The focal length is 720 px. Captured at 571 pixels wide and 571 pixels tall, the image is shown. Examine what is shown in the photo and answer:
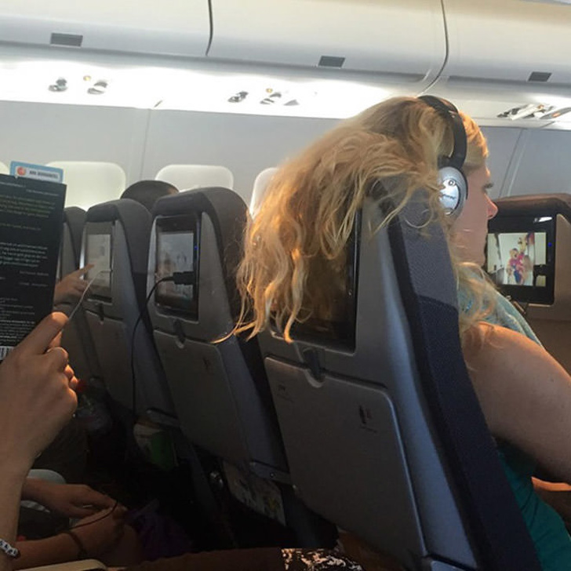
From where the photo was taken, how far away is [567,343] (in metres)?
2.44

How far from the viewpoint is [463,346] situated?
1346mm

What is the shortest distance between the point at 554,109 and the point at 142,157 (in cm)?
290

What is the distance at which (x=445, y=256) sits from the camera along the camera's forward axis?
1.23 meters

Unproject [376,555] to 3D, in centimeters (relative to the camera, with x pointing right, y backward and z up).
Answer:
(21, -164, -62)

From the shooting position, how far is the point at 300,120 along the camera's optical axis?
5.46 meters

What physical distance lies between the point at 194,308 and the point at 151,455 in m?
1.19

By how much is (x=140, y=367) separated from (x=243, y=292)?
102 centimetres

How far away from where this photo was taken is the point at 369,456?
1391 mm

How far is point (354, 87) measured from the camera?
414 cm

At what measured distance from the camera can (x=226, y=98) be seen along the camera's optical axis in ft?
14.1

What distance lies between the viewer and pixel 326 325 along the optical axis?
144 centimetres

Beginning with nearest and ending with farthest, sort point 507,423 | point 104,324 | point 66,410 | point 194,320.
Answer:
point 66,410
point 507,423
point 194,320
point 104,324

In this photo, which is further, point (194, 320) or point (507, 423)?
point (194, 320)

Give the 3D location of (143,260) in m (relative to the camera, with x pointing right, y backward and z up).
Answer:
(-0.54, -2.72, 0.10)

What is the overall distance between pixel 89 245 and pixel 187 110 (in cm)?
227

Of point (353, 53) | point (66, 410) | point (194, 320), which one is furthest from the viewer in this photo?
point (353, 53)

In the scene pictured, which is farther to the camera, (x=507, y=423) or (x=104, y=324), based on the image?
(x=104, y=324)

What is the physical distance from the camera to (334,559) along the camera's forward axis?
158 cm

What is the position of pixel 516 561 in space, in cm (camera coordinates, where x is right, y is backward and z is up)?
(40, -125, -48)

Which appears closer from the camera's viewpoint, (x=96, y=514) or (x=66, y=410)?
(x=66, y=410)

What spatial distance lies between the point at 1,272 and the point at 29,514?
137 cm

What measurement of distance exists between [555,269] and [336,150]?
124cm
